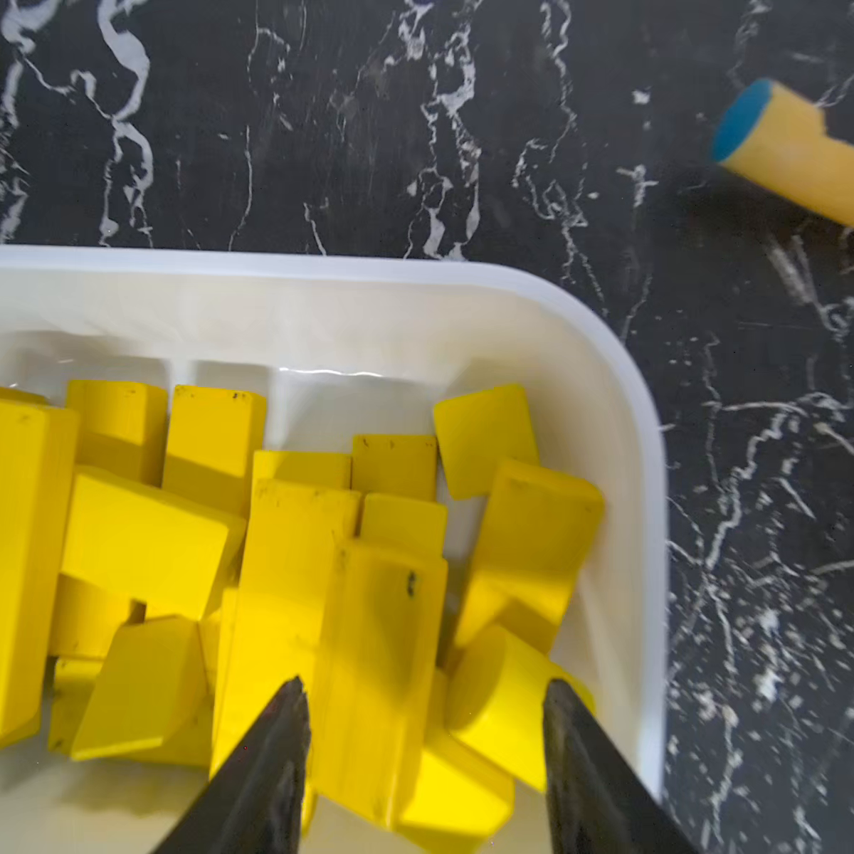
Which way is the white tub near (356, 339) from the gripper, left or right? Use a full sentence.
The lateral correction needed for the white tub near (356, 339) is to the left.
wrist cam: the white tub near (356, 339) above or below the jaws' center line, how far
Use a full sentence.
In the end effector frame, the vertical misalignment between the approach axis and the white tub near (356, 339) is 4.2 centimetres up.
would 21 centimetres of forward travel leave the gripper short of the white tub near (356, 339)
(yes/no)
no
